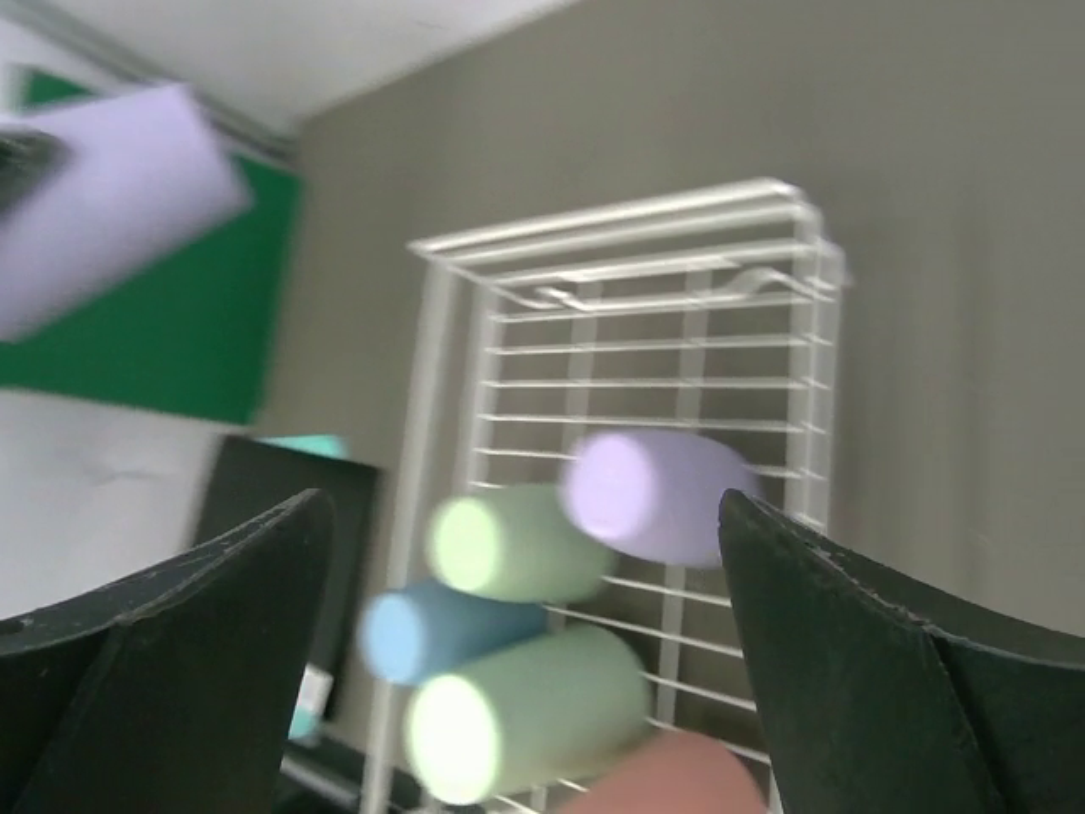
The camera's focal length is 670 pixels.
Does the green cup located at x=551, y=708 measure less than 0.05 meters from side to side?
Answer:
No
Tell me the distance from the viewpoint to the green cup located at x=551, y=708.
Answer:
0.340 meters
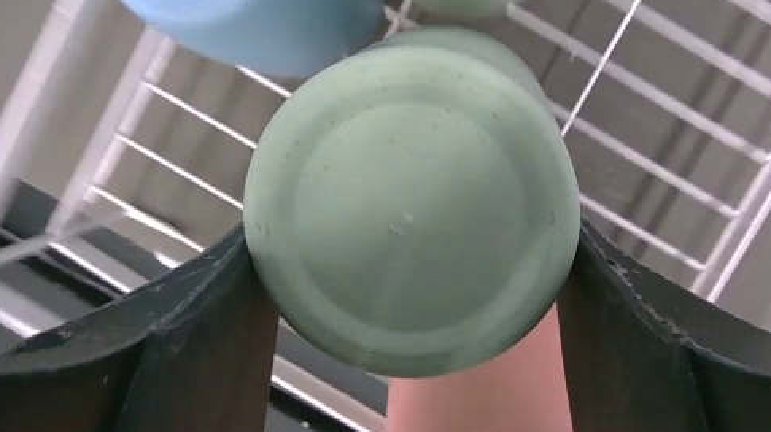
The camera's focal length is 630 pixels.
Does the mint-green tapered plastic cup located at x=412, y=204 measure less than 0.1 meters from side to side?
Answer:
Yes
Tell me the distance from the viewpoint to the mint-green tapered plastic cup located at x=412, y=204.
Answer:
0.111 meters
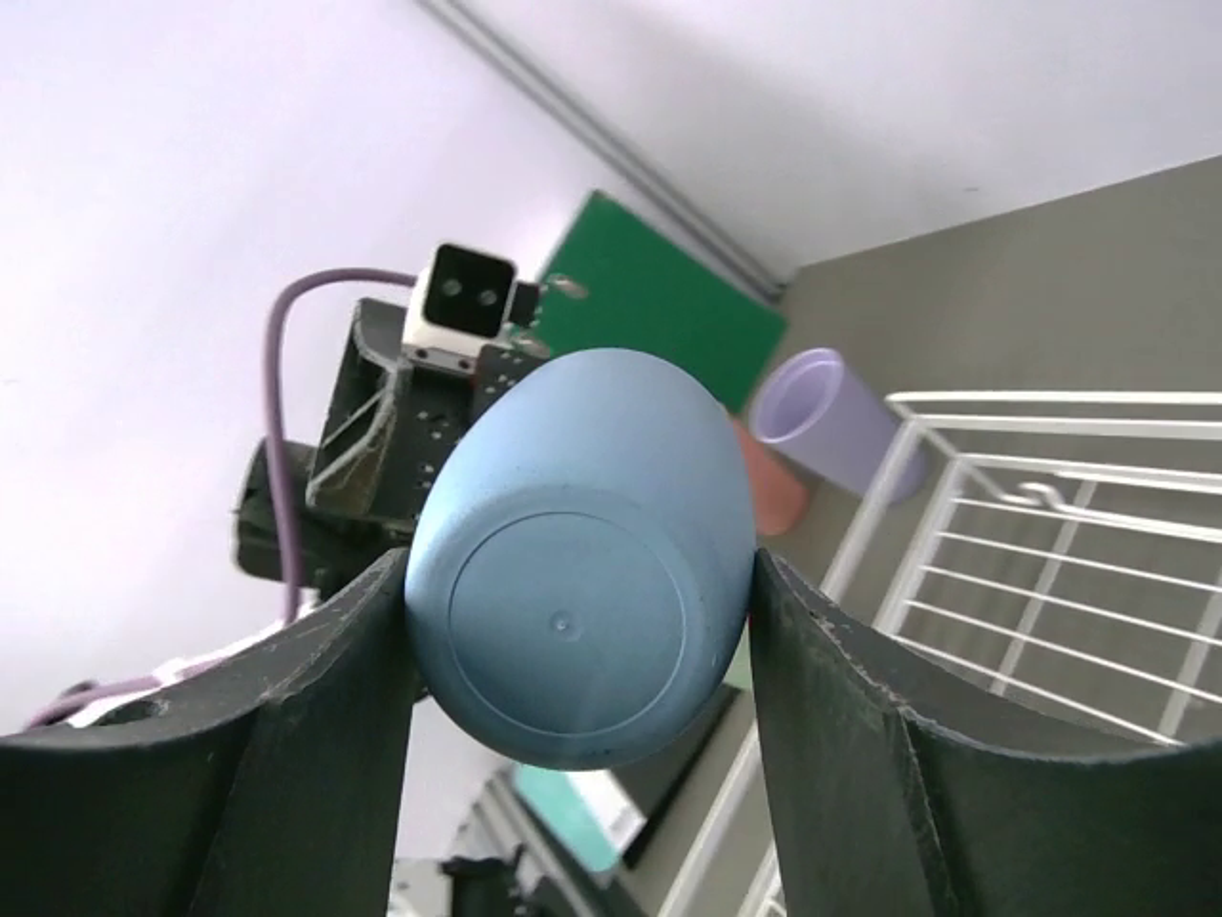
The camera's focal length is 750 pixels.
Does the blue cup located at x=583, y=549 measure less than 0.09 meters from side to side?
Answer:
Yes
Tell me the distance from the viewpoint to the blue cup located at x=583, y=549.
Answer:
0.111 meters
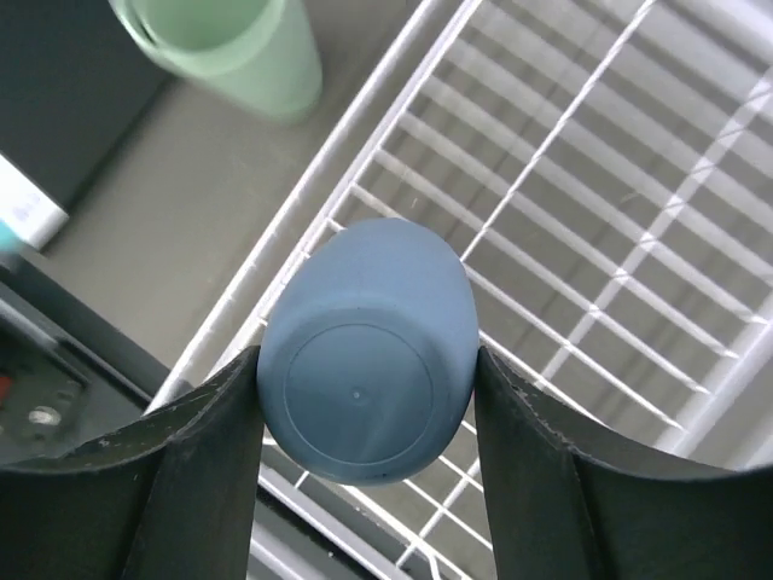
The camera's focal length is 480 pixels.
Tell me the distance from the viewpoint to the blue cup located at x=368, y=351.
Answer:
0.112 meters
